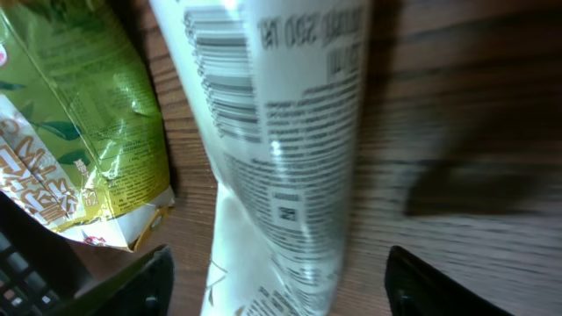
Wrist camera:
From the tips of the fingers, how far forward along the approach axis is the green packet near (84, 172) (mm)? 46 mm.
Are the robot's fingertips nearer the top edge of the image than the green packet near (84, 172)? No.
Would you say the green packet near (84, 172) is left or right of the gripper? Left.
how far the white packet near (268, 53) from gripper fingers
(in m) 0.07 m.
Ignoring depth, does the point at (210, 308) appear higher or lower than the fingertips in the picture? Lower.
